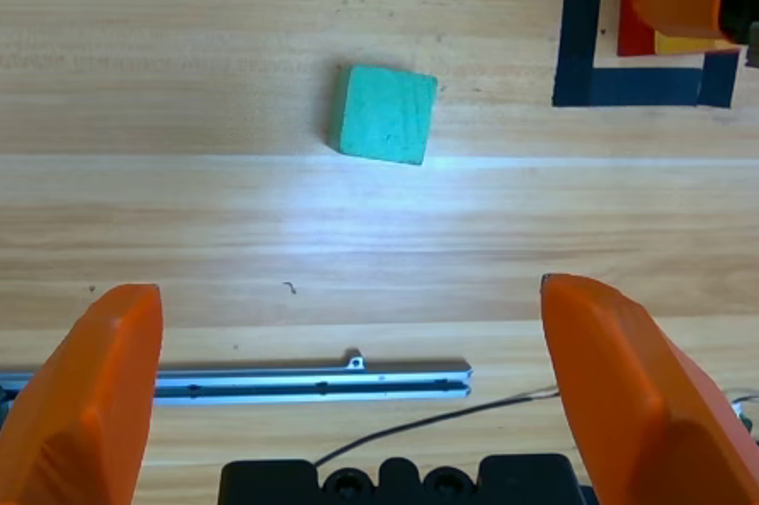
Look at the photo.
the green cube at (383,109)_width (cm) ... 4
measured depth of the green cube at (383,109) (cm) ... 30
